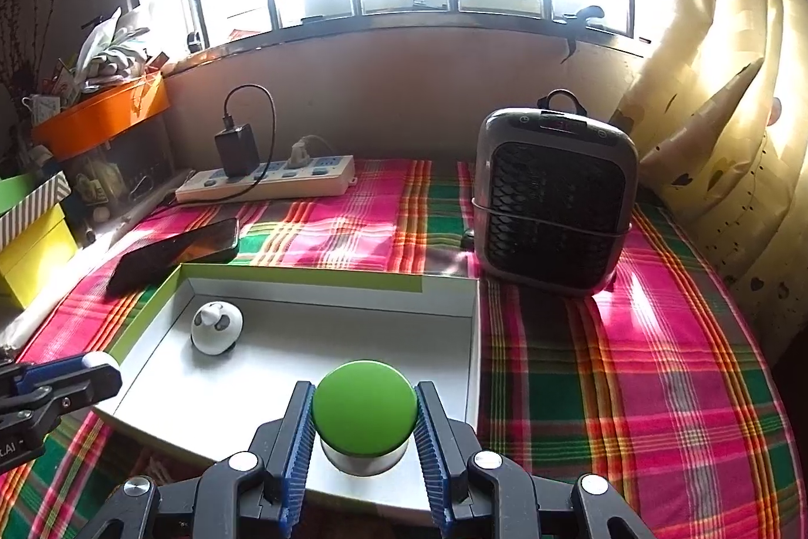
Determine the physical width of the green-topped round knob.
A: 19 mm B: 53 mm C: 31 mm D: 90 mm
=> C: 31 mm
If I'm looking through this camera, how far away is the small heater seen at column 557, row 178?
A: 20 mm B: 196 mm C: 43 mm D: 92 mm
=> B: 196 mm
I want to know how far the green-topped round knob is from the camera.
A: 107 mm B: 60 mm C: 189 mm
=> A: 107 mm
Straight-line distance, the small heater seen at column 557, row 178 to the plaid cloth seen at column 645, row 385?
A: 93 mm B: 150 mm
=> B: 150 mm
